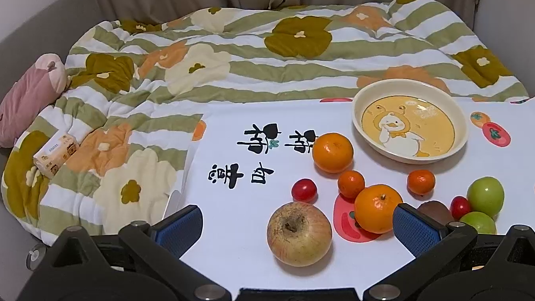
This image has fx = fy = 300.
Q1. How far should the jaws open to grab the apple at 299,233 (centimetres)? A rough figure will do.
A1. Approx. 7 centimetres.

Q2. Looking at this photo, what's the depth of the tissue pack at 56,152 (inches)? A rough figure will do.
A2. Approx. 26 inches.

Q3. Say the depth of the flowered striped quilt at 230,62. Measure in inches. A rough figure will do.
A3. Approx. 39 inches.

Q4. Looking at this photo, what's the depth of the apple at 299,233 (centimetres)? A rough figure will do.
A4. Approx. 30 centimetres.

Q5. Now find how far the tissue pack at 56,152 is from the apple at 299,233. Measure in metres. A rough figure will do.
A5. Approx. 0.81 metres.

